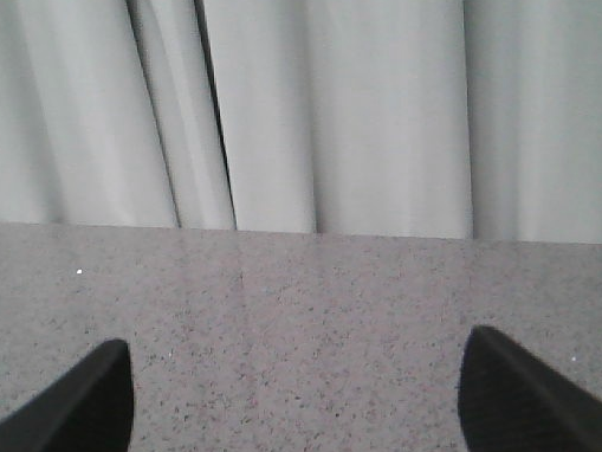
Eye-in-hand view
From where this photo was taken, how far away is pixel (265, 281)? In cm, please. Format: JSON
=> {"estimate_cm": 54.6}
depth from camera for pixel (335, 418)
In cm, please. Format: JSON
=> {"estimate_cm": 36.9}
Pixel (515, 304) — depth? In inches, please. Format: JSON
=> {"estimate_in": 18.6}
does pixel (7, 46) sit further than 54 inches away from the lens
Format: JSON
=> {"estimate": false}
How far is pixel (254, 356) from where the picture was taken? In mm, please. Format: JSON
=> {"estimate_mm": 437}
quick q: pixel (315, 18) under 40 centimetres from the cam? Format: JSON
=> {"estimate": false}
